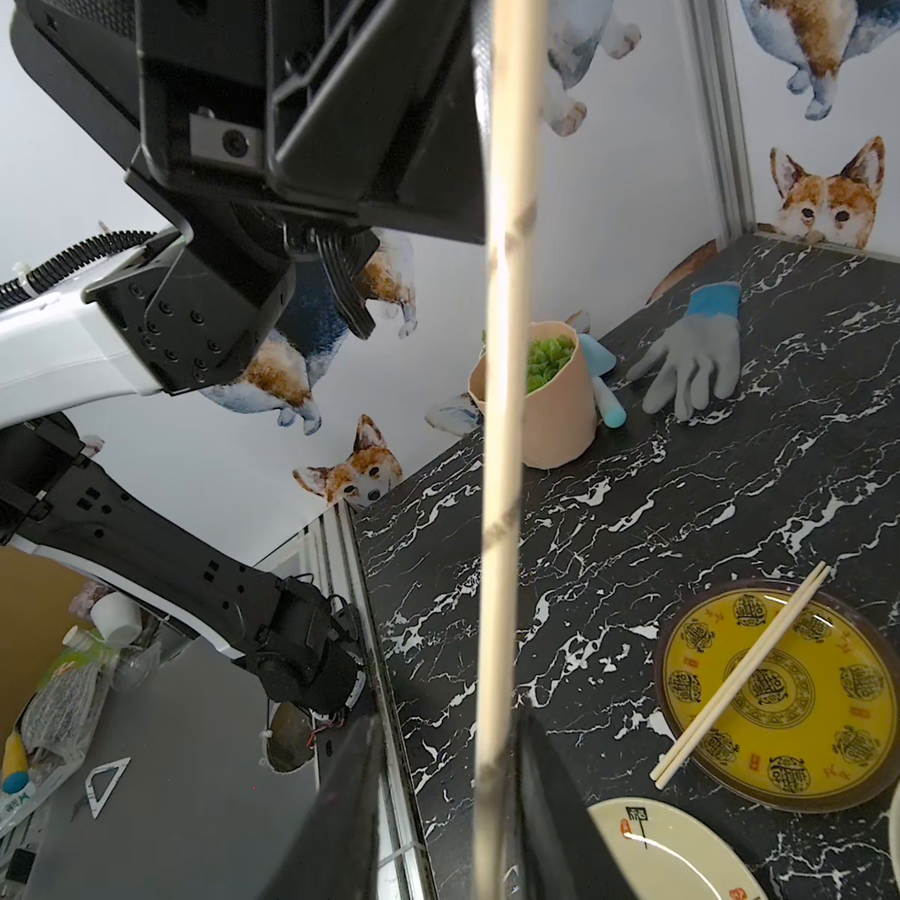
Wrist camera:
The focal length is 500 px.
**If this image were displayed mirrored, would the part of the yellow plate at x=810, y=742 show up on the right or left half?**
left

**Suppose the yellow plate at x=810, y=742 gets bumped rightward in the photo. Does that move it toward the centre?**
no

**To look directly at the cream plate at x=675, y=860, should a person sharing the camera's viewpoint turn right or left?**
right

